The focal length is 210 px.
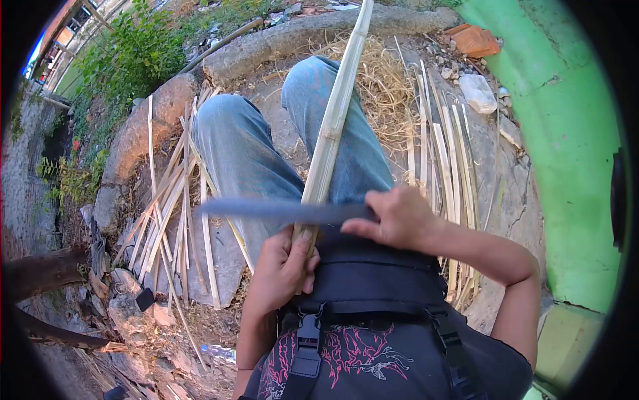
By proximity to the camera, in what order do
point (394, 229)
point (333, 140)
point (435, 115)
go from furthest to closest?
point (435, 115), point (333, 140), point (394, 229)

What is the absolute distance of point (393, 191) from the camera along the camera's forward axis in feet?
0.839

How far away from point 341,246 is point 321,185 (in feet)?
0.334

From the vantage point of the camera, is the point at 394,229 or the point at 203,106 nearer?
the point at 394,229

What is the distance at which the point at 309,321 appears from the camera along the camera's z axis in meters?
0.220

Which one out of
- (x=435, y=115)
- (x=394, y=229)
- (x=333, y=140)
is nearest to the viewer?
(x=394, y=229)

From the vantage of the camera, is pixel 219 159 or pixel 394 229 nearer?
pixel 394 229

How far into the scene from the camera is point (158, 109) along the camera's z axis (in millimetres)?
743

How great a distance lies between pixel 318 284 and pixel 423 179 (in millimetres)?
693

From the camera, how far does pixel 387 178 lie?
346 millimetres

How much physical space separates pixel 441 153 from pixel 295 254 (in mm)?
813

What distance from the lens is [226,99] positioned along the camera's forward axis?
30.5 centimetres

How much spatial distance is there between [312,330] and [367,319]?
88 mm

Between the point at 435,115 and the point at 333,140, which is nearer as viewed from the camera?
the point at 333,140

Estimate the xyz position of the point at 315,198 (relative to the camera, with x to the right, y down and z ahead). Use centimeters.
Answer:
(0.4, -0.2, 27.3)

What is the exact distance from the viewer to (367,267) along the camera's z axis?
0.827ft

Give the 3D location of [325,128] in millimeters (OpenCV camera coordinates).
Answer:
(18, -105, 286)

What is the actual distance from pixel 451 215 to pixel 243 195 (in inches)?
30.97

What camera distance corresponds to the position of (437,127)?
76.2 cm

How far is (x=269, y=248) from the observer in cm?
23.3

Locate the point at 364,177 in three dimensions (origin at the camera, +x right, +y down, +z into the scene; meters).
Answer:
(0.085, -0.038, 0.329)

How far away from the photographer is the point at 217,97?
0.306 metres

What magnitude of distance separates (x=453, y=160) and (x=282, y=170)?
0.759 meters
